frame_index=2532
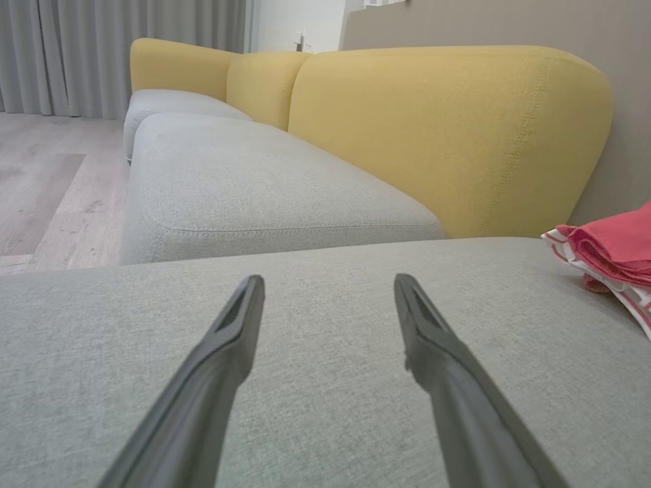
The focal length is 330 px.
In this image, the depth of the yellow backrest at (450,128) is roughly 28.0 inches.
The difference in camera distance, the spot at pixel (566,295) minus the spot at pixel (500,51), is -13.3 inches.
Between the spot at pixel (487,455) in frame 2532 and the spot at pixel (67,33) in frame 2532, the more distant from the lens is the spot at pixel (67,33) in frame 2532.
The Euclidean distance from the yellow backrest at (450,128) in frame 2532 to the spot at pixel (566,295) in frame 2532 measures 19.5 inches.
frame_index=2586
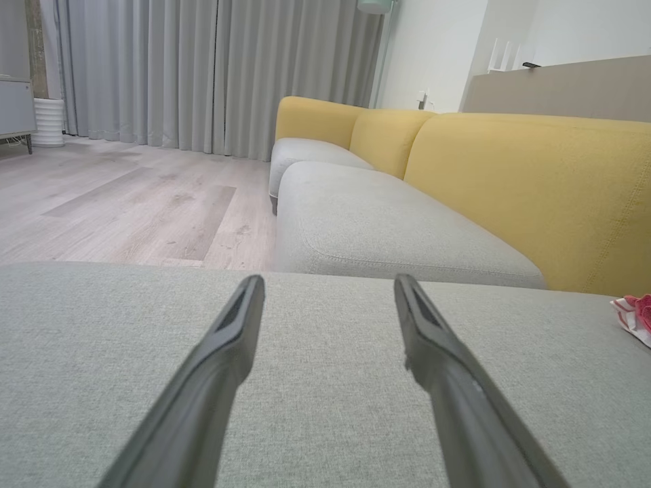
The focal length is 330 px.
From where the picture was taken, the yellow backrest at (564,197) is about 29.6 inches away.
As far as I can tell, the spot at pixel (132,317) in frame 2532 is 7.8 inches from the camera.
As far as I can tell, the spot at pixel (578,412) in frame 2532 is 6.9 inches from the camera.
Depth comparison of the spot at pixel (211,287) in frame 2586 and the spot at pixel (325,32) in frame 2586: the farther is the spot at pixel (325,32) in frame 2586.
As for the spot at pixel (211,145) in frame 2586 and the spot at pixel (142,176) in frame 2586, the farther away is the spot at pixel (211,145) in frame 2586.
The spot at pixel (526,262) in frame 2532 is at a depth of 15.6 inches.
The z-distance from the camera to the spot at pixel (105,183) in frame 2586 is 75.7 inches.
